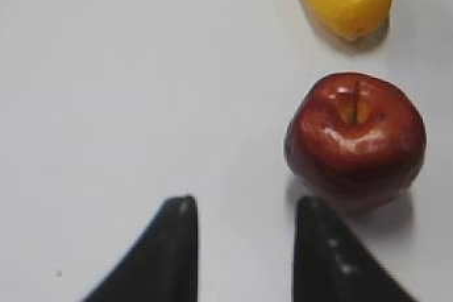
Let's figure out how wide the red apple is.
2.7 inches
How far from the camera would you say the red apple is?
12.5 inches
